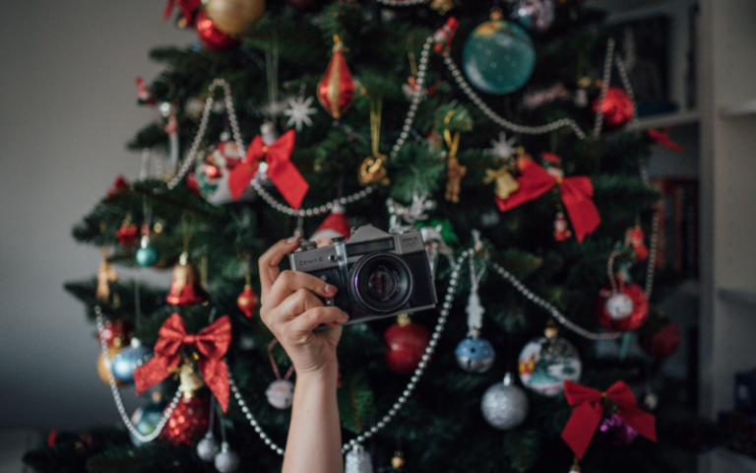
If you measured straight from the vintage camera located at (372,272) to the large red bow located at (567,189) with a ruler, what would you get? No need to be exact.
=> ~308 mm
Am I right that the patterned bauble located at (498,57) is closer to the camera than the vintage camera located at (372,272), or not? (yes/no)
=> no
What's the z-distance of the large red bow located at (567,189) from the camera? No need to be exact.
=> ~729 mm
